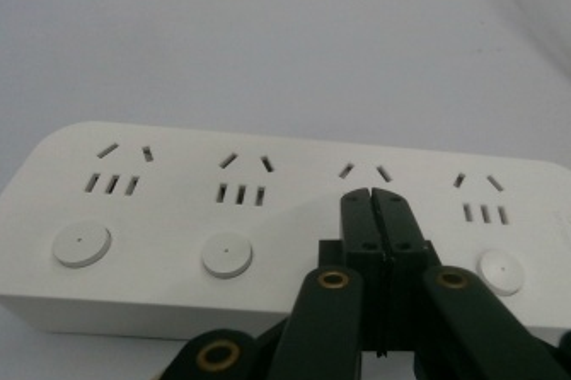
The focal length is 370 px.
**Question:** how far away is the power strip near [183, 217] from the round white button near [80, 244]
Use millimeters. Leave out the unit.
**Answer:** 28

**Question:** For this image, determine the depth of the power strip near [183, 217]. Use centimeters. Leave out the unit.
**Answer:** 12

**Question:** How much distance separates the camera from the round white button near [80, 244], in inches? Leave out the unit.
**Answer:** 4

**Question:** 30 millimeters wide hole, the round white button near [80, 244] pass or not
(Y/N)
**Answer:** Y.

